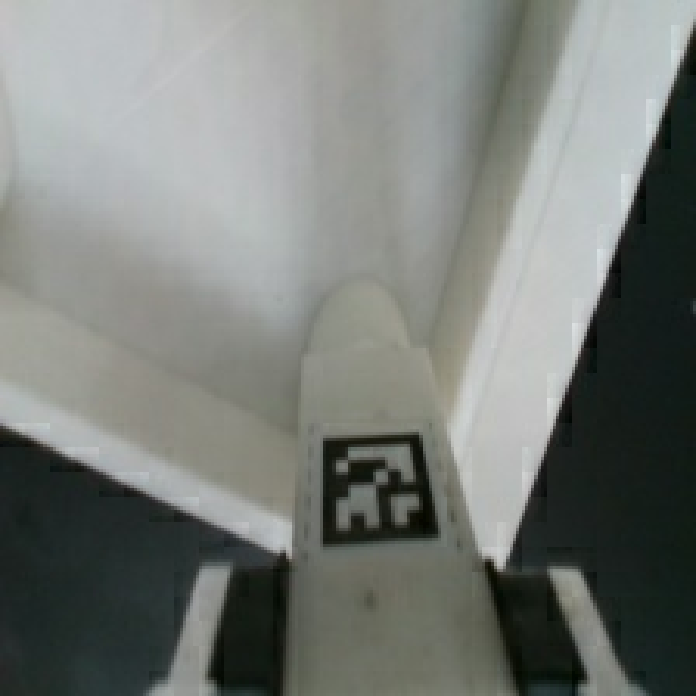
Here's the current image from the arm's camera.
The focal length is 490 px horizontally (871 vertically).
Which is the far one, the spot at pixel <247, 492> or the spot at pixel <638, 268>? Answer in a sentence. As for the spot at pixel <247, 492> and the spot at pixel <638, 268>, the farther away is the spot at pixel <638, 268>.
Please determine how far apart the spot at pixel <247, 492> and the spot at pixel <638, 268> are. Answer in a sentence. The actual distance between the spot at pixel <247, 492> and the spot at pixel <638, 268> is close to 12.7 centimetres.
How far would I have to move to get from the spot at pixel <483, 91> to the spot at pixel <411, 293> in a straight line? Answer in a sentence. A straight line from the spot at pixel <483, 91> to the spot at pixel <411, 293> would be 3.8 centimetres long.
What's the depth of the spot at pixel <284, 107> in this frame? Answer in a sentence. The depth of the spot at pixel <284, 107> is 13.5 centimetres.
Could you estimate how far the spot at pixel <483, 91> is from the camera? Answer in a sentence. Judging by eye, the spot at pixel <483, 91> is 13.8 centimetres from the camera.
